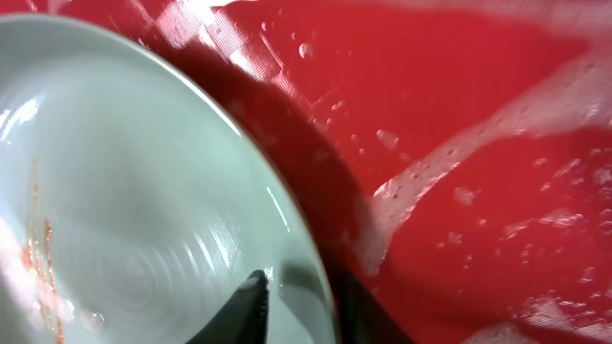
To face the plate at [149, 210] head-on, the arm should shift in its camera frame up.
In the pointing direction, the distance still to close between the jaws and the plate is 2.4 cm.
For alignment with the plate, the direction of travel is left.
